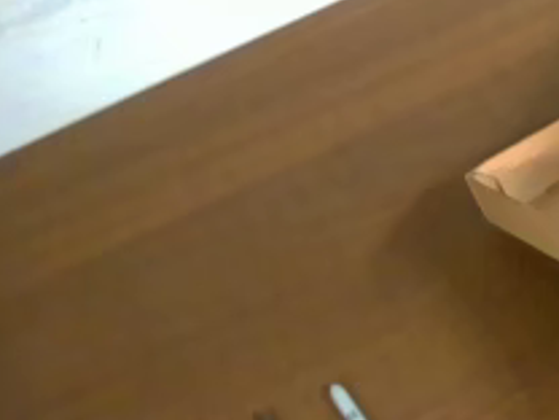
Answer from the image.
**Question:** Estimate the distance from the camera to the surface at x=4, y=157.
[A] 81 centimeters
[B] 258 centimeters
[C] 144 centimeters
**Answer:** A

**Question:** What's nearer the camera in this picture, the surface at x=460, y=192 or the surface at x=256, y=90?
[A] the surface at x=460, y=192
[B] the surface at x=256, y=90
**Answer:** A

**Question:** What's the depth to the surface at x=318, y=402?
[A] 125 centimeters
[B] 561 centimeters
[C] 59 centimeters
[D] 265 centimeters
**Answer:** C

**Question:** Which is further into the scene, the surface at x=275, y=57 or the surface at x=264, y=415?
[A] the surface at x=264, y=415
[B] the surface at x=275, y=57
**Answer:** B

